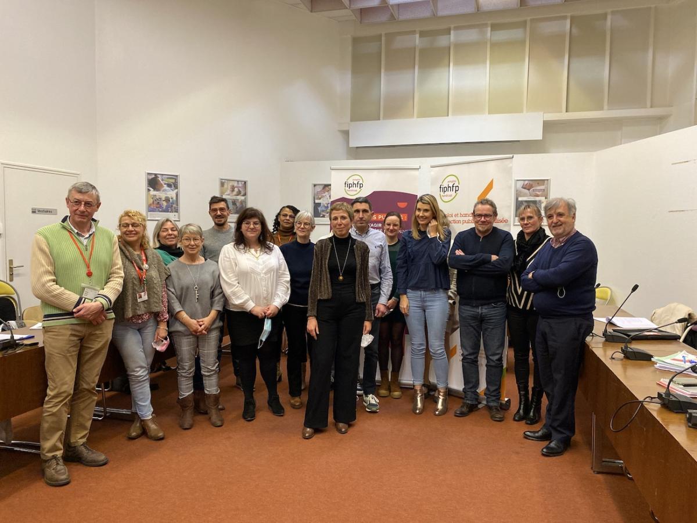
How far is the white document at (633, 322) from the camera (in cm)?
345.7
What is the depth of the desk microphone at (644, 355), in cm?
263.3
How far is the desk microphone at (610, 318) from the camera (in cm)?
298.8
